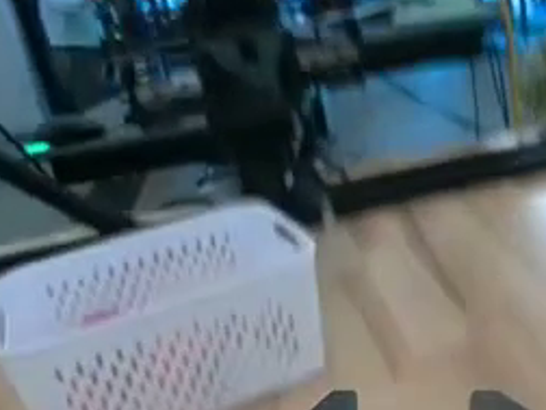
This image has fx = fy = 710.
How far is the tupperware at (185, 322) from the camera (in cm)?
39.1
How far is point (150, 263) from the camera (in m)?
0.518
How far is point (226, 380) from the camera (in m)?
0.425
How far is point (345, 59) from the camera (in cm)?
55.5
